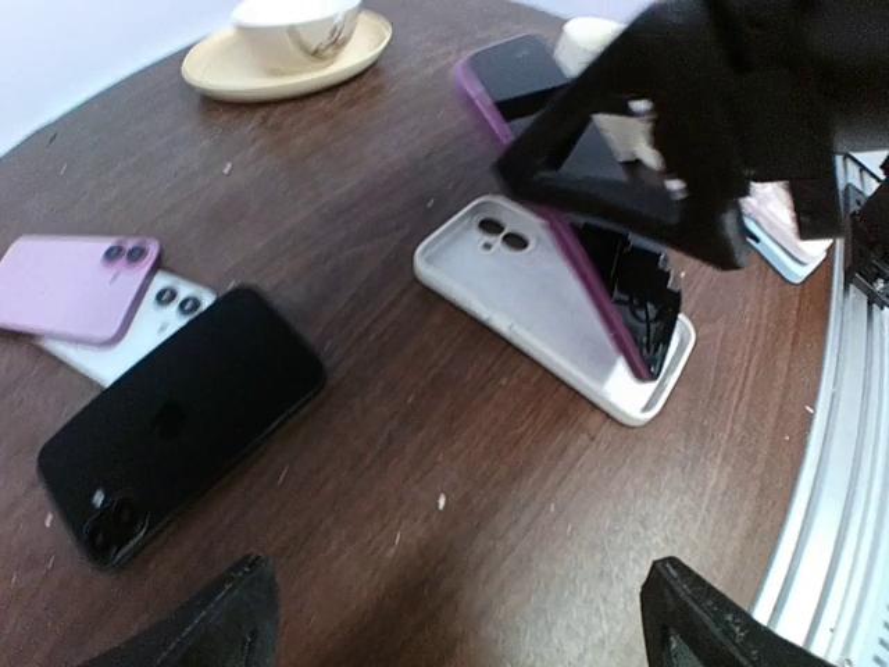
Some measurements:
Taking min over x of the image's centre point and the white mug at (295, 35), which would be picked, the object or the centre?
Answer: The object
Suppose each object is pasted where the other one was. Is the dark purple-edged phone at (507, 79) now to the left or right of the white mug?
Answer: Left
Suppose a depth-based mist overlay is applied to the picture. Which of the white mug or the dark purple-edged phone would be hidden less by the mist?
Answer: The dark purple-edged phone
For someone behind the camera facing the same way, is the white phone case at (159, 320) on their left-hand side?
Answer: Yes
